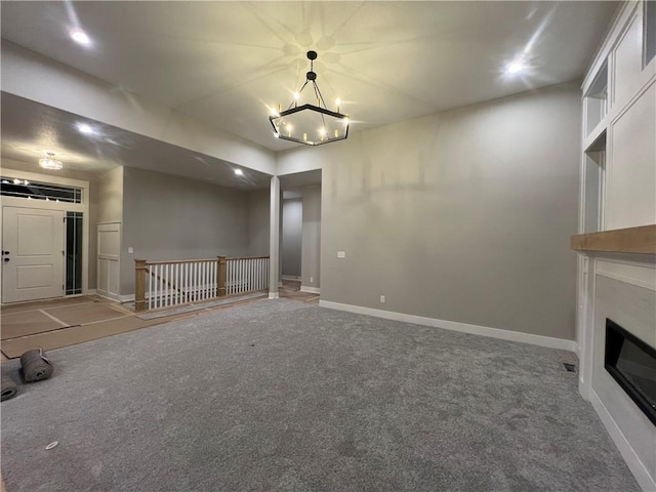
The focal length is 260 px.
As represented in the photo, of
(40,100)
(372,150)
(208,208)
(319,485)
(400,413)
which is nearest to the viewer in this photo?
(319,485)

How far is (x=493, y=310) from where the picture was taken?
3.64 meters

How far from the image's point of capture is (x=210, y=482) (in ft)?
4.58

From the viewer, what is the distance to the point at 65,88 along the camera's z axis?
3.07 m

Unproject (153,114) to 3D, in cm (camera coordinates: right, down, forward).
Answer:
(-266, -201, 390)

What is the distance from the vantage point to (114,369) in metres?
2.64

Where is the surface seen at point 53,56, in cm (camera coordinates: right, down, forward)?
(-312, -215, 292)

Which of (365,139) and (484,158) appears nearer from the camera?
(484,158)

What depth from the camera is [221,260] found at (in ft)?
20.2

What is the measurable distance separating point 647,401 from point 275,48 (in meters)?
3.98

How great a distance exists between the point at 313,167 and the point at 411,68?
9.25 ft

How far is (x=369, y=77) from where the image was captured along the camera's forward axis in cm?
319

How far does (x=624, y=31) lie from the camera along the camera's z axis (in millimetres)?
1976

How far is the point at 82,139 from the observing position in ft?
13.5

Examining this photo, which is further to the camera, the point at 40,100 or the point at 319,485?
the point at 40,100

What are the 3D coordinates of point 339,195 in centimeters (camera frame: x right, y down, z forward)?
(24, -101, 511)

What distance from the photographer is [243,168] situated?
5.55 meters

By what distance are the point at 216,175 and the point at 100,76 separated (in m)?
3.18

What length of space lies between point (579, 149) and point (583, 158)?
0.34m

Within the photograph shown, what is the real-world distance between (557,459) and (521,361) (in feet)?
5.00

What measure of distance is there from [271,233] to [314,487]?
522 centimetres

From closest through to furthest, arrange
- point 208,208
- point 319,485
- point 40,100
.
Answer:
point 319,485, point 40,100, point 208,208

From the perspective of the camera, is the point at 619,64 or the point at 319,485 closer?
the point at 319,485
